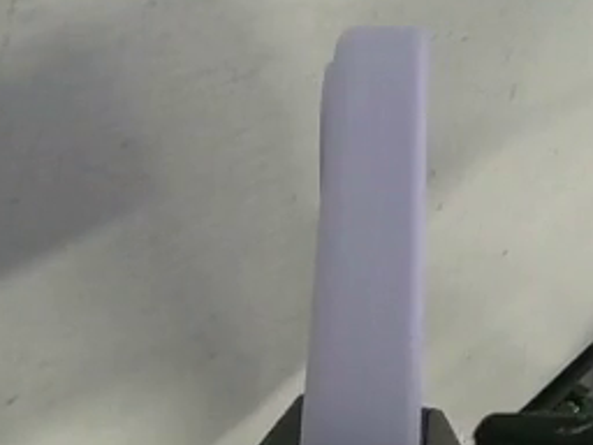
The camera's distance to the spot at pixel 77,316 comes out to 0.172 m.
Of the spot at pixel 130,409 and the spot at pixel 66,75, the camera is closer to the spot at pixel 66,75.
The camera is separated from the spot at pixel 209,246 by 0.192 m.
Of the two, the spot at pixel 517,123 and the spot at pixel 364,121, the farther is the spot at pixel 517,123.
From the viewpoint of this photo, the spot at pixel 362,63 is 0.108 m away.
